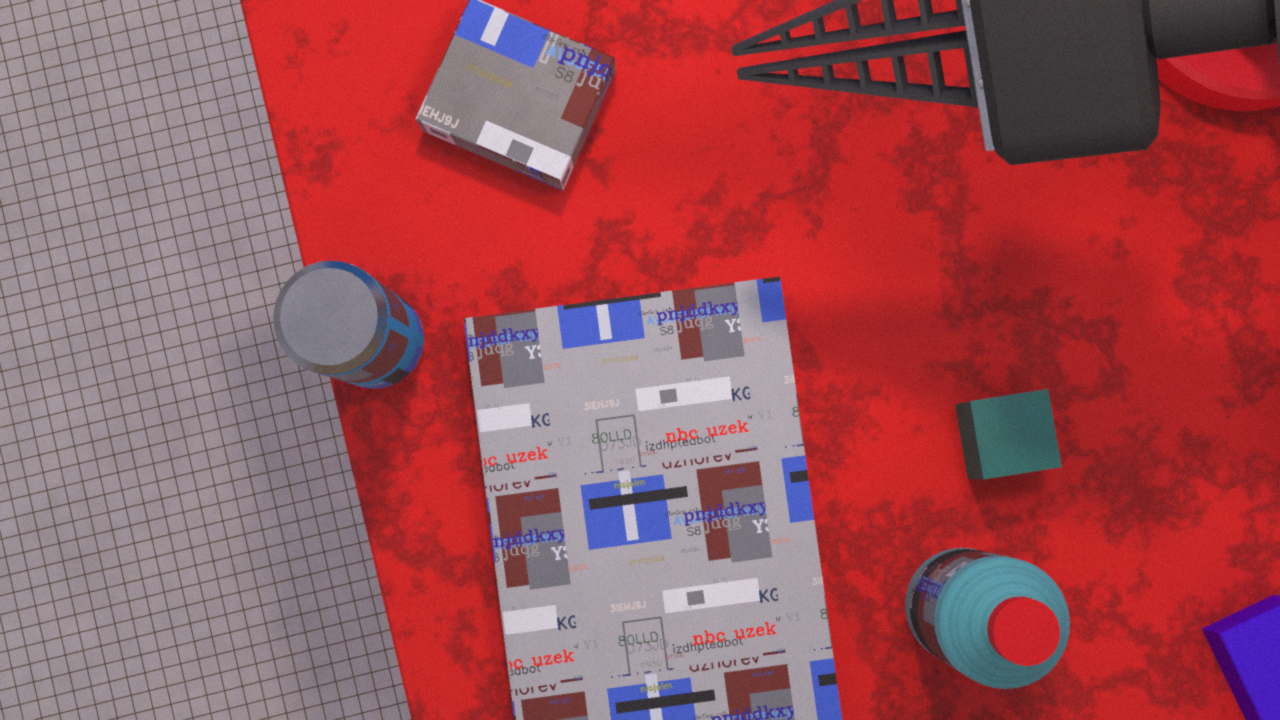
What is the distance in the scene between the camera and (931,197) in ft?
2.893

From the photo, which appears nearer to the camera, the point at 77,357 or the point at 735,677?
the point at 735,677

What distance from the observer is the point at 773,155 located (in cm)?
88.3

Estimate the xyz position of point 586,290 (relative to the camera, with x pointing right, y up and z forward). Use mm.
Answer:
(-29, 38, 878)

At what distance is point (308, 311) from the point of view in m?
0.743

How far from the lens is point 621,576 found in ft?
2.775

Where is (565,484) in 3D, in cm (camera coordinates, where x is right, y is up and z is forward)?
(-3.9, -6.6, 84.9)

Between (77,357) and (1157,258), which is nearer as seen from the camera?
(1157,258)

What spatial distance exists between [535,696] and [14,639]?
854mm

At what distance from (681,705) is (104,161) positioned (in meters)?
0.951

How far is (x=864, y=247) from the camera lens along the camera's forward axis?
2.886 feet

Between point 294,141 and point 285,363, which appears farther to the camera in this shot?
point 285,363

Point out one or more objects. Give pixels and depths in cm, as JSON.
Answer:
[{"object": "cube", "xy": [1008, 435], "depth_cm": 83.2}, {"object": "box", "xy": [516, 93], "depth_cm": 85.5}]

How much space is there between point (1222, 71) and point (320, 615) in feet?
3.199

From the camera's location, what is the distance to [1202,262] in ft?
2.884

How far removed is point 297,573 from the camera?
151.0 cm

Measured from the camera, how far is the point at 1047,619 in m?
0.723
